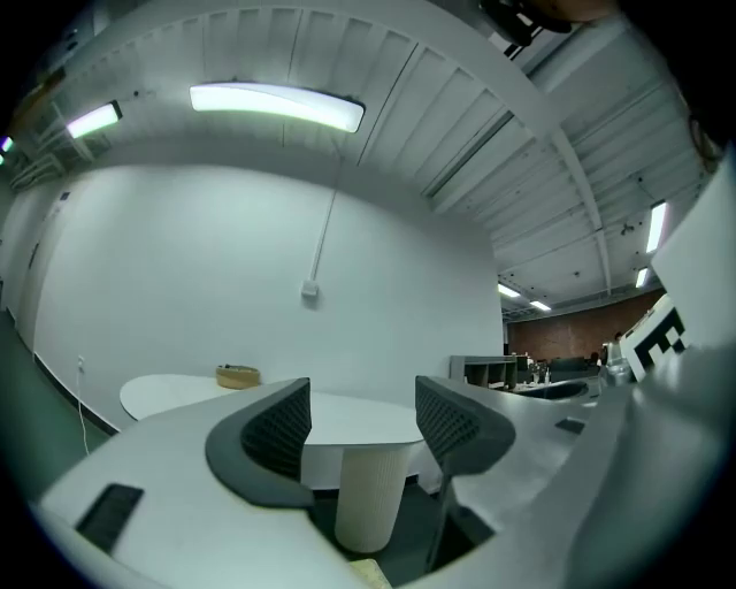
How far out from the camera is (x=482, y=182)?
1.43 meters

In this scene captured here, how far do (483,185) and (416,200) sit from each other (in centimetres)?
75.3

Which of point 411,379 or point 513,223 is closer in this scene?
point 411,379

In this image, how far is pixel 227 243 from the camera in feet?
2.90

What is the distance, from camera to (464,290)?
155.1cm

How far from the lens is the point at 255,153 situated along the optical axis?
3.549 ft

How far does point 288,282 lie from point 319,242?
345mm

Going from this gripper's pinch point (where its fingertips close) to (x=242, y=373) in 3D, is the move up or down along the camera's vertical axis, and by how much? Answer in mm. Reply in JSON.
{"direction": "down", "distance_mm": 324}

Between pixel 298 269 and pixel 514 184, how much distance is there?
223.5 cm

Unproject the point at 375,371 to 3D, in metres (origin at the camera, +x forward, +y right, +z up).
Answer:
(1.046, 0.035, -0.494)

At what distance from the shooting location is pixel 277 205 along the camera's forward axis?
41.88 inches

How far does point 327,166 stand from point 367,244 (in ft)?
2.78

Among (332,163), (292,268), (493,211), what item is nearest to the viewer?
(292,268)

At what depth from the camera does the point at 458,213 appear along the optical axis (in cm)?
190.5

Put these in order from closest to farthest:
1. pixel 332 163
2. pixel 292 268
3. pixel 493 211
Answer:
pixel 292 268
pixel 332 163
pixel 493 211

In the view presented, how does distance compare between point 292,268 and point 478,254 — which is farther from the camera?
point 478,254

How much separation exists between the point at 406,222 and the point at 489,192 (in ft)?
3.56

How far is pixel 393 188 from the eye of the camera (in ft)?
5.10

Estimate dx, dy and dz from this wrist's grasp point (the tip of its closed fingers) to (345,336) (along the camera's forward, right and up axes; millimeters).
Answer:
(925, -157, -211)

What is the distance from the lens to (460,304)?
1.48 metres

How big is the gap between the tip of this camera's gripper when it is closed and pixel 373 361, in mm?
1021

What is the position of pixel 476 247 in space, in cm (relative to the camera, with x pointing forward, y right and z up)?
(185.9, 127.6, 54.4)

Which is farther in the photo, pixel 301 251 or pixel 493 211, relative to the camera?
pixel 493 211

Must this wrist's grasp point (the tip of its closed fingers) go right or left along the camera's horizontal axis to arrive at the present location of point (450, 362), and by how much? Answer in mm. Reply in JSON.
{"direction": "right", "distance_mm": 638}

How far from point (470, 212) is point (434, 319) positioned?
1.50 meters

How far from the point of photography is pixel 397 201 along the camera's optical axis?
150.9 centimetres

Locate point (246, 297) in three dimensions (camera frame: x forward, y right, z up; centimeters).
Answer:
(87.2, -70.4, -2.4)
